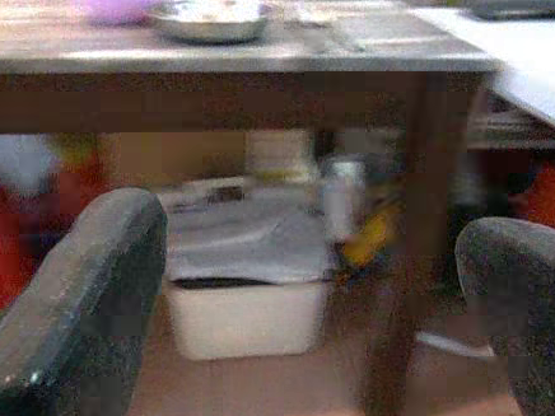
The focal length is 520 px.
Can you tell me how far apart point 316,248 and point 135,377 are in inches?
37.35

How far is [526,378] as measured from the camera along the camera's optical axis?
0.082 metres

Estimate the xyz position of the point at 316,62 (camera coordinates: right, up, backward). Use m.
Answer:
(0.042, 0.158, -0.555)

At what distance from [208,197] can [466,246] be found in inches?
41.15

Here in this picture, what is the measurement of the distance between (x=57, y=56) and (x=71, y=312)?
20.66 inches

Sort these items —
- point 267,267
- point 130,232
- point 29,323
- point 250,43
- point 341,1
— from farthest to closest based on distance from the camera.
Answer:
point 267,267, point 341,1, point 250,43, point 130,232, point 29,323

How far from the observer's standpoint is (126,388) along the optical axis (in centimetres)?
8.2

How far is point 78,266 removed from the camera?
7.1 centimetres

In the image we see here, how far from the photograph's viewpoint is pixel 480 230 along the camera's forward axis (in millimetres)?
100

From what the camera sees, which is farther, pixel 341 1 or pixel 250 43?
pixel 341 1

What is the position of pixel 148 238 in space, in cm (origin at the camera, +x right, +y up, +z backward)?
(-2.2, -0.5, -8.8)

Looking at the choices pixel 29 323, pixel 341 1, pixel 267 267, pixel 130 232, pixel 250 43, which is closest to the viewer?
pixel 29 323

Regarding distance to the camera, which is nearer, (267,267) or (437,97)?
(437,97)

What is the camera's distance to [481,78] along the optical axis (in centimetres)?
60.0

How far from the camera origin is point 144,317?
8.9cm

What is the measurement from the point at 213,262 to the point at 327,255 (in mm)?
222

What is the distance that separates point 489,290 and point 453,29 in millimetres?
721

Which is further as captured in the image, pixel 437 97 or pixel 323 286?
pixel 323 286

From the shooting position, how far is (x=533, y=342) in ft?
0.261

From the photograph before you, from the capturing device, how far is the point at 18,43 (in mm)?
559

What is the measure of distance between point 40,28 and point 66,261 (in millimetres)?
649

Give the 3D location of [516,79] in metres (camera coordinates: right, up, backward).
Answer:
(0.270, 0.146, -0.571)

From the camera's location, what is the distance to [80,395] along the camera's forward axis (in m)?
0.064
